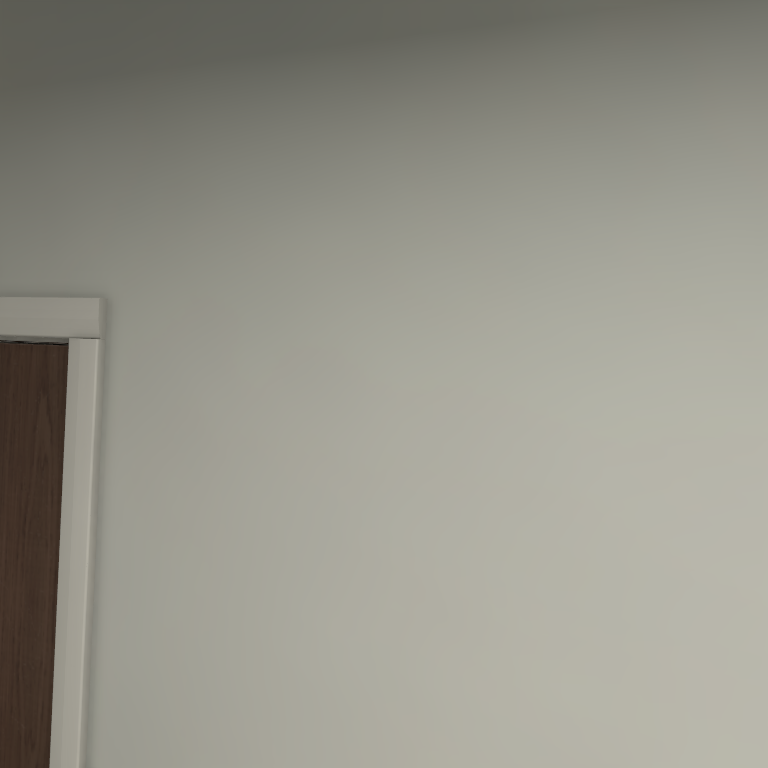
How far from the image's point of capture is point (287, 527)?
0.822m

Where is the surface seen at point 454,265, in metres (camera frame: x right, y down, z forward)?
(0.072, -0.121, 0.753)

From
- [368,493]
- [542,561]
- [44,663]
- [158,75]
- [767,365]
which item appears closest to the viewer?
[767,365]

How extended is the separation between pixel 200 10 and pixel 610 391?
646 millimetres

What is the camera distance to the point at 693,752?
26.23 inches

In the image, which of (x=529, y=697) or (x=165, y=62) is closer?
(x=529, y=697)

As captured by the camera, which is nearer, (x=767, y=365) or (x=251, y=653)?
(x=767, y=365)

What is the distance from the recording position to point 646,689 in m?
0.681

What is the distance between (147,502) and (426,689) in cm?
39.6

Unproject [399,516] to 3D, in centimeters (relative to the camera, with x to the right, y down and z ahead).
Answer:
(1.6, 13.9, 77.3)

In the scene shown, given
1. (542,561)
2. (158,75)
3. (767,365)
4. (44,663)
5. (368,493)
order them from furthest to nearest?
(44,663) > (158,75) > (368,493) > (542,561) > (767,365)

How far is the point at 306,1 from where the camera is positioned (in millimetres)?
819

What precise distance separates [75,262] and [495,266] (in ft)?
1.786

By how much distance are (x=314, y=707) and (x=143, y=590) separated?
25.5 cm

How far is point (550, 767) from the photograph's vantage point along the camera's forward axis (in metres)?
0.713

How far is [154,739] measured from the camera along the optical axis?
886mm

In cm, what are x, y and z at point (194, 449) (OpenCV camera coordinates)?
(-22.4, 7.7, 86.8)

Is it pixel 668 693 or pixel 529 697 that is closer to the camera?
pixel 668 693

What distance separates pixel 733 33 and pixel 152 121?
640mm

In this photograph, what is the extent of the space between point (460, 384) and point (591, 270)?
0.169 metres

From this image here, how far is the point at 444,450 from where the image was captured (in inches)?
29.73

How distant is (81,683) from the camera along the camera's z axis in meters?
0.912

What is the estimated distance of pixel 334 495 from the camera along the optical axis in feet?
2.627
